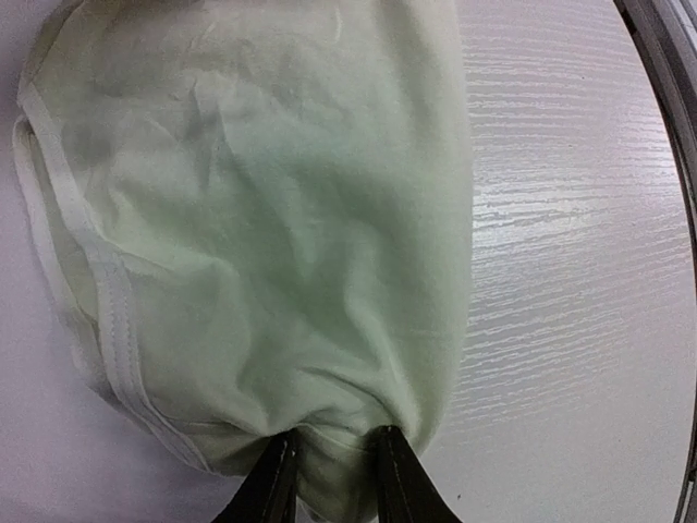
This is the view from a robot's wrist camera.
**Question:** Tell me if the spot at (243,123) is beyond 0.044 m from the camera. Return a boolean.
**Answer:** true

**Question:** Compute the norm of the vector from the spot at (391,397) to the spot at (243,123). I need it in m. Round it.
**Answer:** 0.08

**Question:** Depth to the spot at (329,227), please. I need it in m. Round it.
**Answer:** 0.10

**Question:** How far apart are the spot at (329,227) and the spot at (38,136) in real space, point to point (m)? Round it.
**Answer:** 0.12

